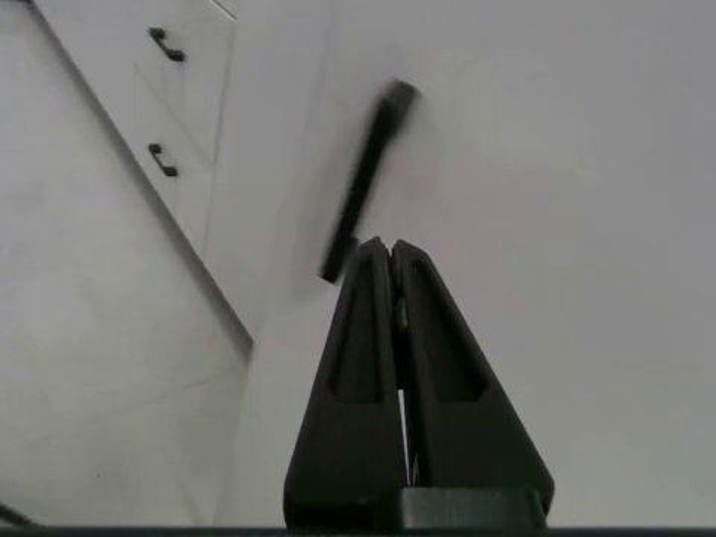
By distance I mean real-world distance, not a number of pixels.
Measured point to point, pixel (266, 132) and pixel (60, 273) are fifty centimetres apart.
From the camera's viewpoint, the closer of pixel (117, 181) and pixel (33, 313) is pixel (33, 313).
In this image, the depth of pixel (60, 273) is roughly eighty-eight centimetres.
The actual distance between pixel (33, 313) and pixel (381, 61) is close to seventy-two centimetres.
